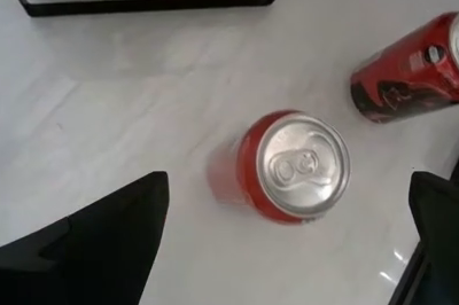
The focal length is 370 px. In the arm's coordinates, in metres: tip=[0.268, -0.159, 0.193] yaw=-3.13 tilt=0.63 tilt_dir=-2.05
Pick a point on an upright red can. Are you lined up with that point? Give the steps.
Upright red can: at (296, 166)
Where the gripper would land if it went straight down: (184, 192)
Error right in the image: about 0.038 m
Error up in the image: about 0.012 m
Image right, in the arm's axes = (cos(yaw), sin(yaw)) = (cos(-3.13), sin(-3.13)) = (-1.000, -0.012)
Image up, in the arm's axes = (-sin(yaw), cos(yaw)) = (0.012, -1.000)
Move = error right * image right + error up * image up = 0.038 * (-1.000, -0.012) + 0.012 * (0.012, -1.000) = (-0.038, -0.012) m
Target = tip + move = (0.268, -0.159) + (-0.038, -0.012) = (0.230, -0.171) m
Length of the move = sqrt((-0.038)^2 + (-0.012)^2) = 0.040 m
Lined up (within 0.02 m)? 0.040 >= 0.02, so no
